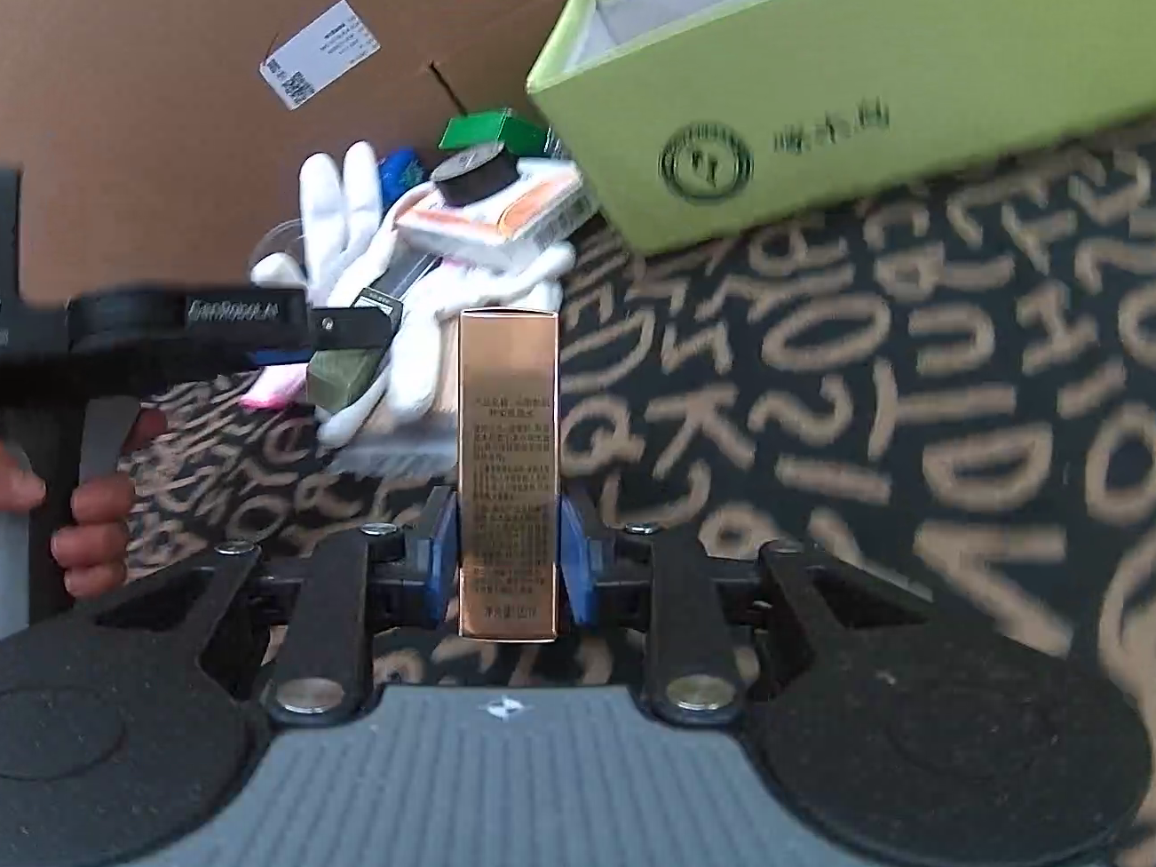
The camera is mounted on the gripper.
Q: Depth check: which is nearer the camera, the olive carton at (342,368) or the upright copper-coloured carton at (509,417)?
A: upright copper-coloured carton
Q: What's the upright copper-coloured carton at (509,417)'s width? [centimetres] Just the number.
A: 2.0
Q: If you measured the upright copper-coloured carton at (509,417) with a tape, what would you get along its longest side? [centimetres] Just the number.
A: 6.9
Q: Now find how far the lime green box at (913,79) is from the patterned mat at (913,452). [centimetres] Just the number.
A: 13.0
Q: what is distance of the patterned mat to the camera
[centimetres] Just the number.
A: 14.4
